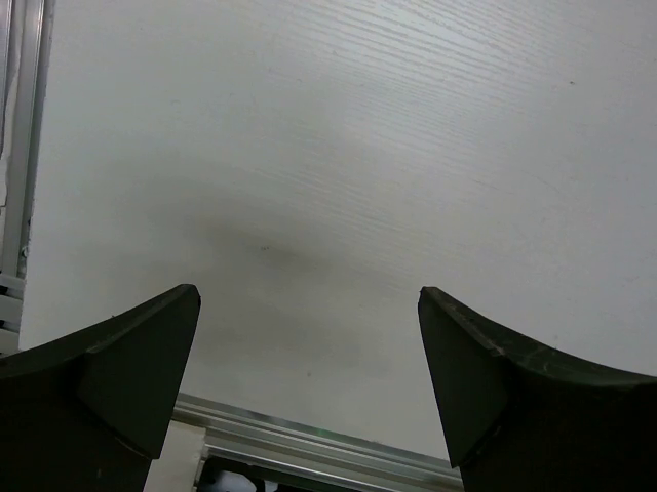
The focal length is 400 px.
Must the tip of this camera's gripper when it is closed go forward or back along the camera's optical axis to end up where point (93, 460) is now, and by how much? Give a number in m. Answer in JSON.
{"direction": "back", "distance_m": 0.065}

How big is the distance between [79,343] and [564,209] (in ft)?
0.932

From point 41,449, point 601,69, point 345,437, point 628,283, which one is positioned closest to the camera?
point 41,449

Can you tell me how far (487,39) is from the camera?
0.235 metres

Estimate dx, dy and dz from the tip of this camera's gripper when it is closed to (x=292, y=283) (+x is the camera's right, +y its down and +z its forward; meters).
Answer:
(-0.015, 0.007, 0.132)

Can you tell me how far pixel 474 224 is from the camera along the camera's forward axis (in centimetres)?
27.0

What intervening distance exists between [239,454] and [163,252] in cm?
18.0

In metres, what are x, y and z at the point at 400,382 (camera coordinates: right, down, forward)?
(0.061, 0.102, 0.308)

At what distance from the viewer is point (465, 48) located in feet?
0.776

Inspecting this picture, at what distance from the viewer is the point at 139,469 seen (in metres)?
0.105

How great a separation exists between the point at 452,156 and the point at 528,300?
0.394ft

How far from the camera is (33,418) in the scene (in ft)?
0.221

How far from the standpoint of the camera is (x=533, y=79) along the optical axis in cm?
24.2

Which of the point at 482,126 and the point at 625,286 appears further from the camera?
the point at 625,286

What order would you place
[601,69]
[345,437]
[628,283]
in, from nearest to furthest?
[601,69]
[628,283]
[345,437]

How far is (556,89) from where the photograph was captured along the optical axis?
0.800ft

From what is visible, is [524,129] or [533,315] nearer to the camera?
[524,129]

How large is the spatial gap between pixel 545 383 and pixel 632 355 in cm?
31.5

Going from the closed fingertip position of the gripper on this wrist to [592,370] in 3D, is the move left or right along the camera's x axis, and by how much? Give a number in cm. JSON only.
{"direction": "right", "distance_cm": 5.5}

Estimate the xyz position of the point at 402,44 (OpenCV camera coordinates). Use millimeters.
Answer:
(48, -121, 236)

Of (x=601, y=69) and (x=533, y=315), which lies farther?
(x=533, y=315)

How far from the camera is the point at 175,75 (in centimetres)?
24.0

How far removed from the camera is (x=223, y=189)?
26.1cm

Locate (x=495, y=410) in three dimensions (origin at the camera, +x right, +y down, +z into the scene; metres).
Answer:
(0.037, 0.034, 0.084)

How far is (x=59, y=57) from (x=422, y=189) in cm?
23.5

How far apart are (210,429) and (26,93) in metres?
0.278

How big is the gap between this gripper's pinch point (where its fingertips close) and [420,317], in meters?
0.043
